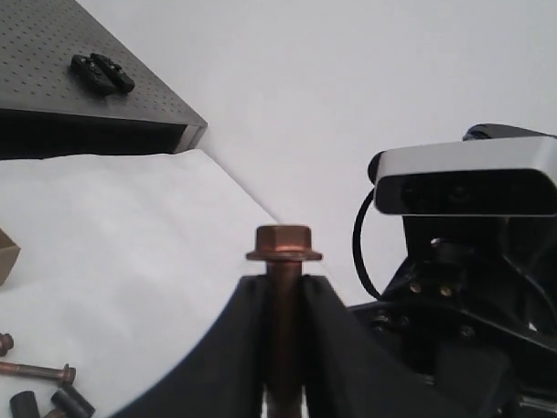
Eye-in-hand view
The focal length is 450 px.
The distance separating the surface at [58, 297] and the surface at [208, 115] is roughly 584 mm.
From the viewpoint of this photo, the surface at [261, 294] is 103 mm away.
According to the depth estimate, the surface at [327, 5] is 809 mm from the camera.
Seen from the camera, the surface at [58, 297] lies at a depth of 478 mm.
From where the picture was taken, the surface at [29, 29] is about 811 mm away.
